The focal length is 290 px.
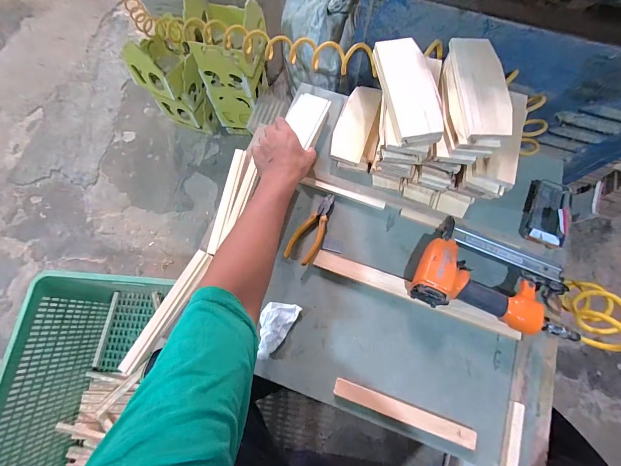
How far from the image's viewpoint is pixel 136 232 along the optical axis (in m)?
1.072

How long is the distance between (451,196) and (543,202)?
0.178 m

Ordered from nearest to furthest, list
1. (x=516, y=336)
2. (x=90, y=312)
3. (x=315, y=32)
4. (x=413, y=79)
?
1. (x=413, y=79)
2. (x=516, y=336)
3. (x=315, y=32)
4. (x=90, y=312)

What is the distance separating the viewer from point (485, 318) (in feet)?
1.605

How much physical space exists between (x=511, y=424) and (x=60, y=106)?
1756mm

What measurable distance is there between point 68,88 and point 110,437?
153.9 centimetres

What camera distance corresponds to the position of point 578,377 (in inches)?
36.39

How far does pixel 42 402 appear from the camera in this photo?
76.0 centimetres

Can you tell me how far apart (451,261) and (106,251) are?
1.119 m

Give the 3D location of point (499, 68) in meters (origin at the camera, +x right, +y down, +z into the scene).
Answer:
(0.292, -0.255, 0.450)

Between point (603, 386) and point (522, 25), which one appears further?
point (603, 386)

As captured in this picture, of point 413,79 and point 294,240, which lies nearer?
point 413,79

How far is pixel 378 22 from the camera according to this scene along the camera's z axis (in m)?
0.547

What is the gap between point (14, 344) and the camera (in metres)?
0.675

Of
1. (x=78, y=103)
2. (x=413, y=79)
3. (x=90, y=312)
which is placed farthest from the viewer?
(x=78, y=103)

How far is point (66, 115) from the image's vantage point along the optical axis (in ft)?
3.934

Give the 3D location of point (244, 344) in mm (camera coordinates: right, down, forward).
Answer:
(-68, 115, 300)

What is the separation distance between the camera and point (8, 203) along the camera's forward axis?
1.079 meters

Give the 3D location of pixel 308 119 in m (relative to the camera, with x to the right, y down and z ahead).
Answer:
(-0.005, -0.232, 0.595)

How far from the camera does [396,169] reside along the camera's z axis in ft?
1.790

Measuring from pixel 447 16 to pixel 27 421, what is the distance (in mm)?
1279

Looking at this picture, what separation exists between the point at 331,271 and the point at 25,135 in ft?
4.694

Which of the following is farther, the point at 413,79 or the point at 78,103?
the point at 78,103
